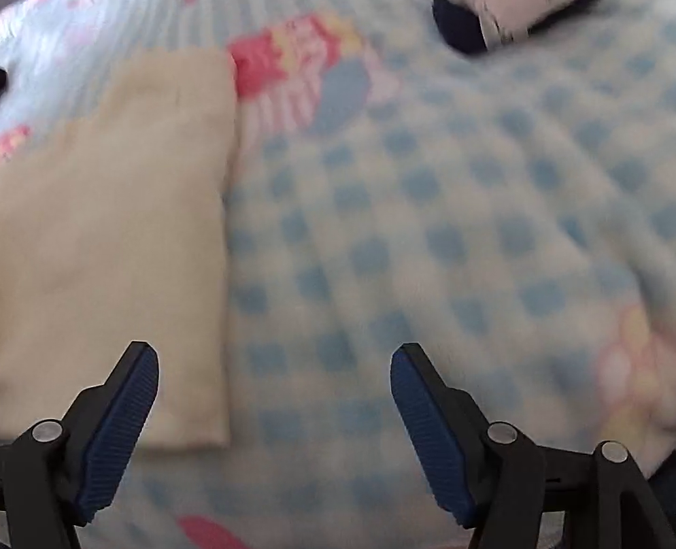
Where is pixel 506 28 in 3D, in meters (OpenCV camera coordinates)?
(0.103, -0.136, 0.198)

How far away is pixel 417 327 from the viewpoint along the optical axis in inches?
5.81

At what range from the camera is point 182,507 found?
0.146 metres

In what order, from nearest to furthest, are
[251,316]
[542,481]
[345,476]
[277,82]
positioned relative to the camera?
[542,481], [345,476], [251,316], [277,82]

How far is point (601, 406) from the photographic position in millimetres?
119

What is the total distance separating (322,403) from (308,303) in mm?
41

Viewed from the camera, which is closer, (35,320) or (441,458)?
(441,458)

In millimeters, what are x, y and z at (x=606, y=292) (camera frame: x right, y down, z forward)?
(100, 9, 132)

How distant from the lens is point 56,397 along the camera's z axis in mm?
169

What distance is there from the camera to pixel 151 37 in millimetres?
397

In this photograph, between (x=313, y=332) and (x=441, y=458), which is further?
(x=313, y=332)

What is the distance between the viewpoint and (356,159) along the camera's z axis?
187 mm

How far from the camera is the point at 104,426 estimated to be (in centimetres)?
7.2

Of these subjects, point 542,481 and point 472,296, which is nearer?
point 542,481

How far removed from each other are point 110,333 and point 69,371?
3.3 cm

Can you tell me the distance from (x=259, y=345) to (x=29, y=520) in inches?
4.82

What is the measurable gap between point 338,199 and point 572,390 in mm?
122

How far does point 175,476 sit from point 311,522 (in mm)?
59

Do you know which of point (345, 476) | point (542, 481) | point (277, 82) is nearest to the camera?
point (542, 481)

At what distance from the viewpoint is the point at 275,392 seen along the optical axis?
6.15 inches

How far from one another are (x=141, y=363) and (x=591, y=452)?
14.8 centimetres

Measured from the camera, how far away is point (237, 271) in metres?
0.183

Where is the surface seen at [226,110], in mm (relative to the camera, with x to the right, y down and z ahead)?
(-63, -95, 224)
